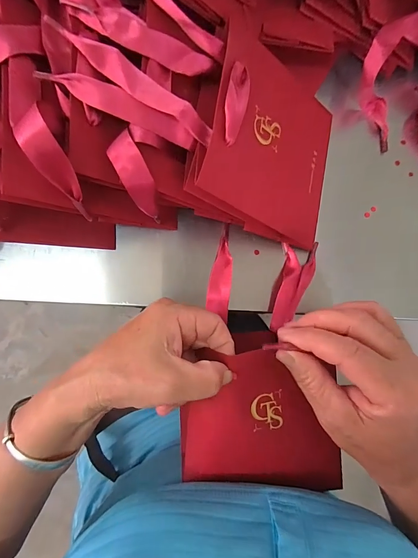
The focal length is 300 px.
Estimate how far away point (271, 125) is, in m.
0.241
